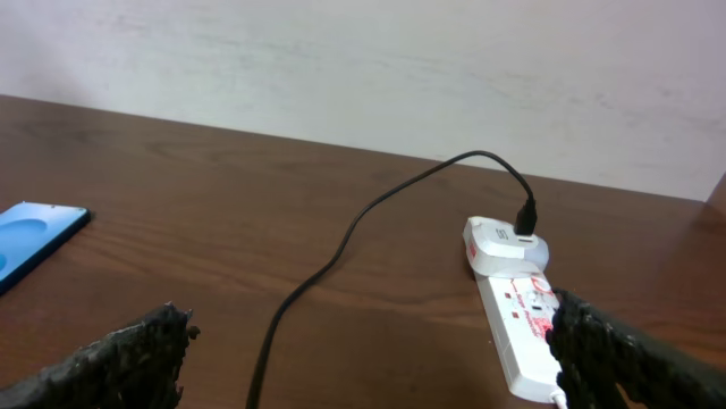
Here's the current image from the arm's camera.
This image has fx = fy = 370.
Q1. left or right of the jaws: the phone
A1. Left

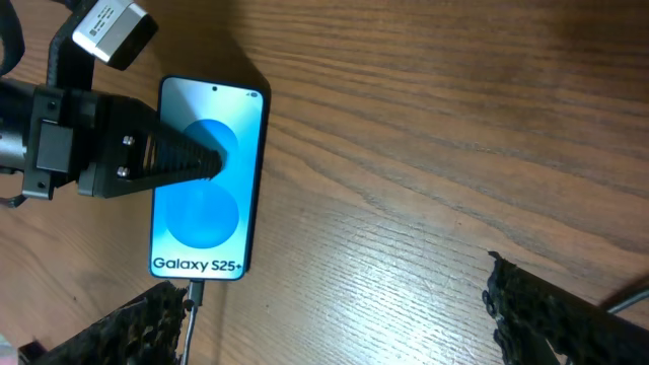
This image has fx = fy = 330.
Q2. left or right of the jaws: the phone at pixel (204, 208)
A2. Left

